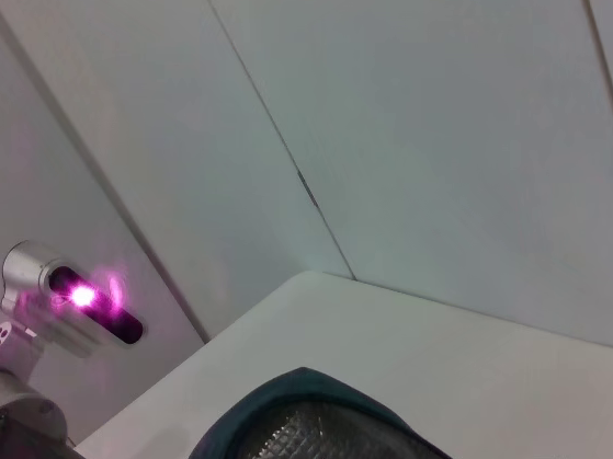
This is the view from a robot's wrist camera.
**Question:** Which one's further back, the point at (100, 364) or the point at (605, 334)?
**Answer:** the point at (100, 364)

**Question:** the point at (284, 170) further than 10 inches from cam
**Answer:** yes

**Question:** Checking: how far is the point at (176, 119) from my camera right now?
**Answer:** 32.3 inches

**Question:** Tell me if the point at (34, 94) is nearer to the camera than 70 inches.
**Answer:** yes

**Question:** Can you measure the point at (149, 56) to the point at (34, 94)?
**Answer:** 22.7 inches

**Question:** distance from camera to the point at (149, 56)?
**Answer:** 30.1 inches

**Question:** Could you tell me how far apart the point at (176, 119) and the point at (100, 364) really are?
**Answer:** 30.2 inches

